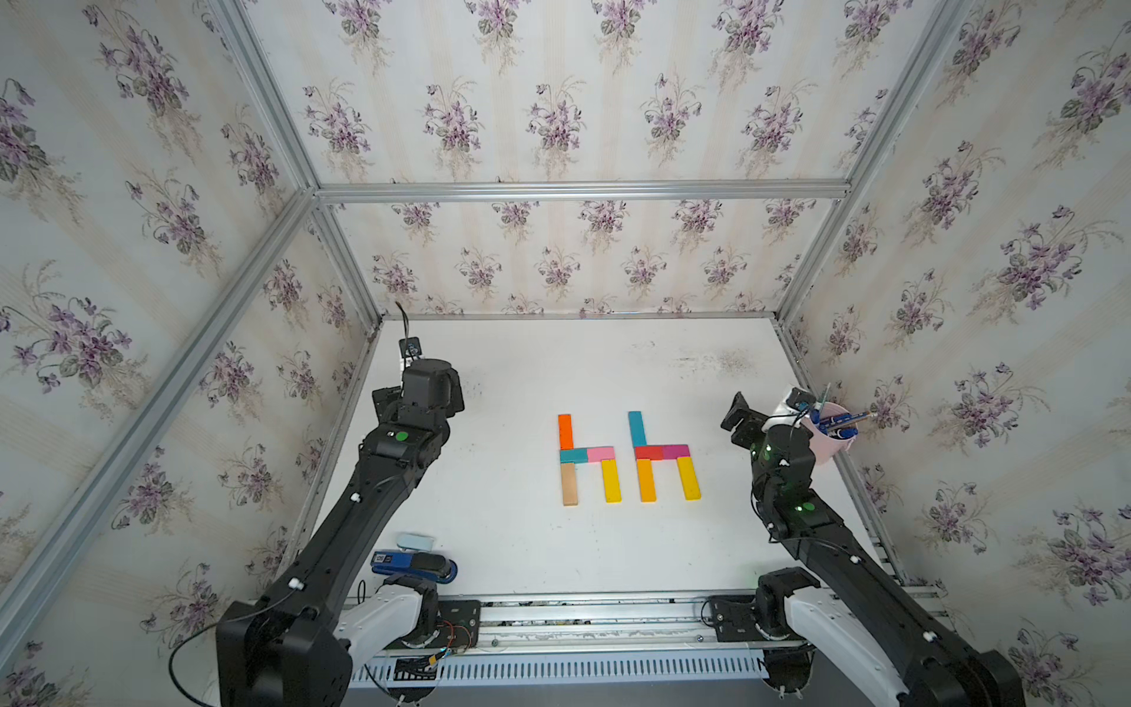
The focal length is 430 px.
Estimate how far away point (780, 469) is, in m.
0.620
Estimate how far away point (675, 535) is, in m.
0.849
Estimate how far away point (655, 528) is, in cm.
85.9
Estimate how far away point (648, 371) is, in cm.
112.3
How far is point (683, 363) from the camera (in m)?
1.130
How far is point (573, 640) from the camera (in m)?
0.739
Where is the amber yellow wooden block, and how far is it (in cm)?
(647, 493), 90.3 cm
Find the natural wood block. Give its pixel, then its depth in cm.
(568, 474), 92.3 cm
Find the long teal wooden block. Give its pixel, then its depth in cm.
(639, 438), 96.4 cm
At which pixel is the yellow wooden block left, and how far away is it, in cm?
(612, 483), 91.2 cm
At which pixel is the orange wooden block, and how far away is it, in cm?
(565, 436), 97.3 cm
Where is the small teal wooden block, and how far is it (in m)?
(576, 455), 0.950 m
